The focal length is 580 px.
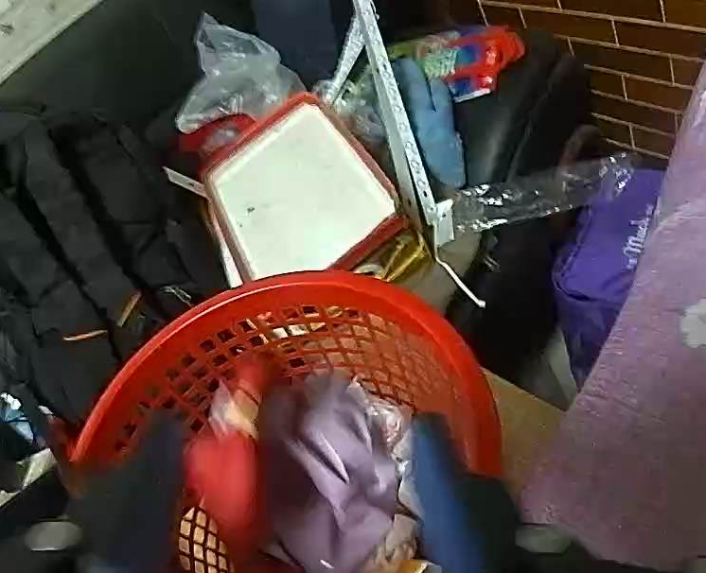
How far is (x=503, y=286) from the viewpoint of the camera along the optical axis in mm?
779

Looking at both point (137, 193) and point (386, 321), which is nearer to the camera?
point (386, 321)

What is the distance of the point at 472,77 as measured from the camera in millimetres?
850

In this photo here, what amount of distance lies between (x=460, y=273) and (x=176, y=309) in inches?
14.45

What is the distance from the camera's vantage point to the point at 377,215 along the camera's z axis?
67.8 cm

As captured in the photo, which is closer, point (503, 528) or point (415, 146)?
point (503, 528)

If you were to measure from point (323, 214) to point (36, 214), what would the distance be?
38.3cm

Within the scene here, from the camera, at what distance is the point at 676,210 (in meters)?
0.27

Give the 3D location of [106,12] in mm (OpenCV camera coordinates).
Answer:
(-484, -552, 995)

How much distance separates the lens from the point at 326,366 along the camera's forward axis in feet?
1.05

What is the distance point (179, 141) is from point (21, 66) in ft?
1.41

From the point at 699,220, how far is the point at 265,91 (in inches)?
31.07

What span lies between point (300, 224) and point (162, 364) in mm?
457

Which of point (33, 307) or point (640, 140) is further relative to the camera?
point (640, 140)

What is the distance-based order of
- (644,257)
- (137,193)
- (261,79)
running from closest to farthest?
(644,257)
(137,193)
(261,79)

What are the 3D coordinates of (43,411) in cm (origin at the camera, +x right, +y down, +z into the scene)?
(-46.9, 19.6, 78.2)

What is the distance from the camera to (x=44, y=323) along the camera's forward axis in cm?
75.0

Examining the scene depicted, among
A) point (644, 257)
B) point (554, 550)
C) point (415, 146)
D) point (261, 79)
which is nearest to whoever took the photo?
point (554, 550)

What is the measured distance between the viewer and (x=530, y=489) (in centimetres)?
21.6

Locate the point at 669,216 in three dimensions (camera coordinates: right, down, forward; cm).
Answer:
(16.9, -3.6, 27.4)

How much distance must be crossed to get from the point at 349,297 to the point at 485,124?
626 mm

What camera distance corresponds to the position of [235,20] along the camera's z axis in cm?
99.3

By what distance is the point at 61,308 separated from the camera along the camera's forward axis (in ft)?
2.38
